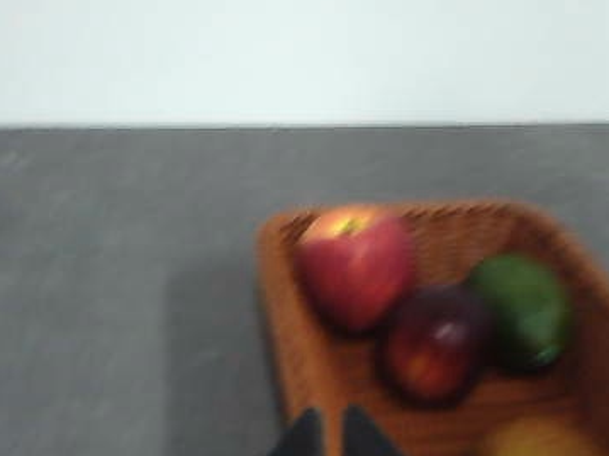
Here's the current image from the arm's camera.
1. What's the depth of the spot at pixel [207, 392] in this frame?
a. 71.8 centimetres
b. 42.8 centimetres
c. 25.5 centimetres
b
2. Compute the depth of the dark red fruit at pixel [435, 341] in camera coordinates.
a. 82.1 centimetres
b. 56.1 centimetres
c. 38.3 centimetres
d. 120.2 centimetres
c
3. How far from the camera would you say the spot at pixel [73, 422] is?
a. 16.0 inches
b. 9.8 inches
a
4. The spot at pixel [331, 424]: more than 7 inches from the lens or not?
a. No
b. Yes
b
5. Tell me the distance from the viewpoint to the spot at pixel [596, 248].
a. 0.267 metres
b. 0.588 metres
b
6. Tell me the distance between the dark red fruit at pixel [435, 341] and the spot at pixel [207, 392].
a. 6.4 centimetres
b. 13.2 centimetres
b
